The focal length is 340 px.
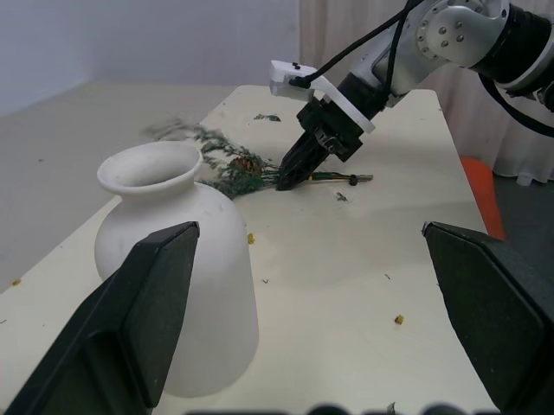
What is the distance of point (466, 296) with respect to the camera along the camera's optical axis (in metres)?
0.081

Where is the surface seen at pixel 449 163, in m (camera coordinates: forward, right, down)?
(0.416, 0.210, -0.057)

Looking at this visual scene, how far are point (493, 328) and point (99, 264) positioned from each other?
0.161 meters

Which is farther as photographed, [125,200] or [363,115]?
[363,115]

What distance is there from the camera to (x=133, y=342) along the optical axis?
0.203 ft

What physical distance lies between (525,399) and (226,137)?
18.91 inches

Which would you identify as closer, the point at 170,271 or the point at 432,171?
the point at 170,271

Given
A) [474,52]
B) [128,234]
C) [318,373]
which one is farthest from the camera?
[474,52]

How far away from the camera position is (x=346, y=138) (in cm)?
33.5

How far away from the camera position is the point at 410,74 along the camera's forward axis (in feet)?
1.029

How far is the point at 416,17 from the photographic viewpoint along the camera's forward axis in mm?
288

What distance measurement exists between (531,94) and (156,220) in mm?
334

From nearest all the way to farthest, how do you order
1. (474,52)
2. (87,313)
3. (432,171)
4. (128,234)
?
(87,313), (128,234), (474,52), (432,171)

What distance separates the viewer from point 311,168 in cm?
37.3

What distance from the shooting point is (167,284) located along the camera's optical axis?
0.078m

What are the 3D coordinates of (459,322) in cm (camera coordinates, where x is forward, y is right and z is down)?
(8.4, 4.5, 2.8)

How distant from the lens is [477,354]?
0.077m

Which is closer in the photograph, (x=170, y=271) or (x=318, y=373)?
(x=170, y=271)

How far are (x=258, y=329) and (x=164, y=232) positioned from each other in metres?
0.162

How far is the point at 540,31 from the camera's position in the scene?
27.2cm

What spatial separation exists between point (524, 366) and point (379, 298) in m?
0.197

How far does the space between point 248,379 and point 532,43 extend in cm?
33.7

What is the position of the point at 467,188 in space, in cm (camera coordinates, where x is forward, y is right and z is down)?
(37.0, 20.6, -2.3)
